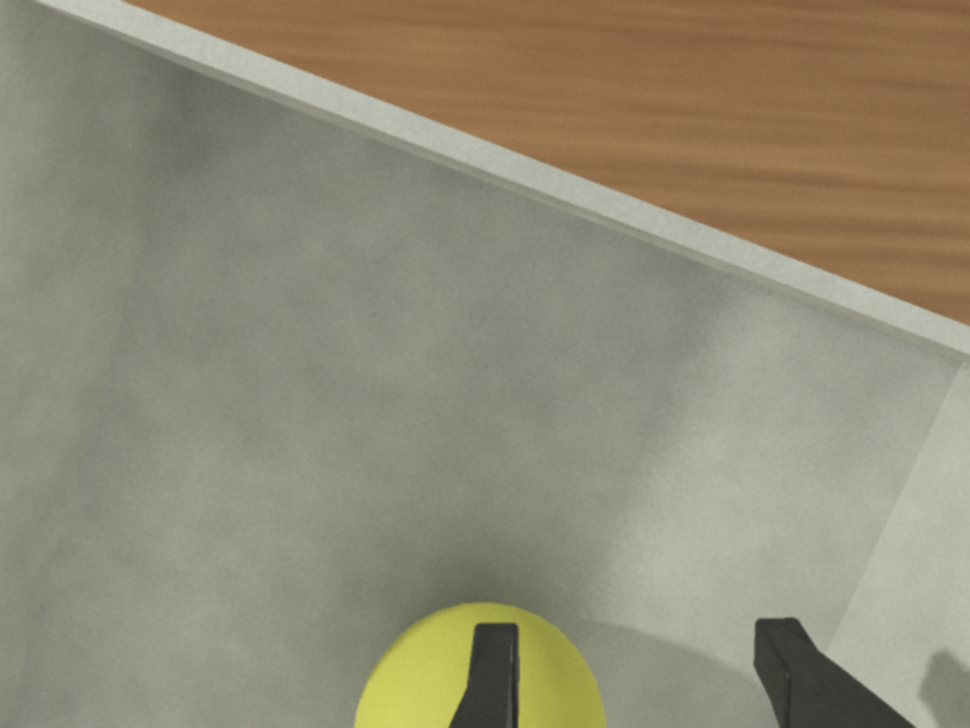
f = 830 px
Determine whether the gripper is lined up with pixel (x=779, y=604) to a tolerance of 30 mm.
=> no
Determine whether the gripper is lined up with pixel (x=223, y=408) to a tolerance of 50 mm.
=> no
how far do the fingers have to go forward to get to pixel (x=779, y=604)
Measure in millimeters. Digits only.
=> 61
Which direction and how far sideways to align the fingertips with pixel (x=125, y=480)? Measure in millimeters. Digits only. Count right as positive.
=> -118
What is the depth gap between the gripper fingertips and pixel (x=125, y=480), along the approach direction only? Measure in millimeters. Digits only.
=> 54
